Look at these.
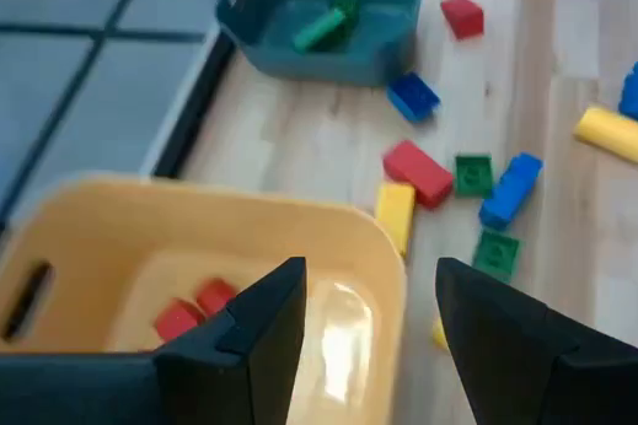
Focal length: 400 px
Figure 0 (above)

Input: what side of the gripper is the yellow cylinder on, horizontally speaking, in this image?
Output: Right
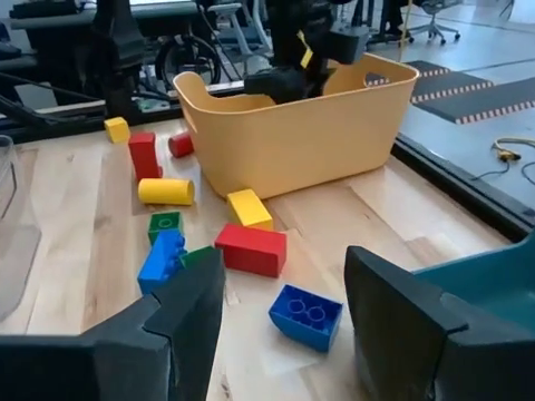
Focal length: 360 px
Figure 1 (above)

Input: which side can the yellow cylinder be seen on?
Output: Left
